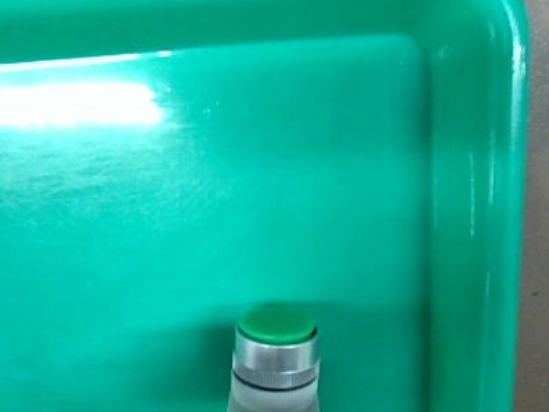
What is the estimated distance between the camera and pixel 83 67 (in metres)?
0.172

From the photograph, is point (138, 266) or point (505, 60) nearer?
point (505, 60)

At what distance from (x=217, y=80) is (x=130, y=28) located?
2.9cm

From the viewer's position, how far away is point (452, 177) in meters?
0.167

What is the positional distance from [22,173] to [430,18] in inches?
5.31

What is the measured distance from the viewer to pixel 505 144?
14.9 cm

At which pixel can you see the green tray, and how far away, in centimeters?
(10, 239), 18.1 centimeters

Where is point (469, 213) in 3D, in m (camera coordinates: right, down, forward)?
(0.060, 0.002, 0.162)

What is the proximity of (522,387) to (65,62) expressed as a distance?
0.638ft

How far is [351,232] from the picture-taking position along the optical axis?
0.592 ft

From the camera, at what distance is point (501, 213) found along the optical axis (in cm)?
15.3

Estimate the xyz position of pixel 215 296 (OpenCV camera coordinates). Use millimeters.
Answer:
(-21, 32, 185)

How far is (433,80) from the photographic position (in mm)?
169

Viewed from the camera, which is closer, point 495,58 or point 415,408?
point 495,58

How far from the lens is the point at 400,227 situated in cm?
18.0

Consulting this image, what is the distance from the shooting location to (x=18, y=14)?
15.1 centimetres

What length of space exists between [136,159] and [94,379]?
8.1 cm
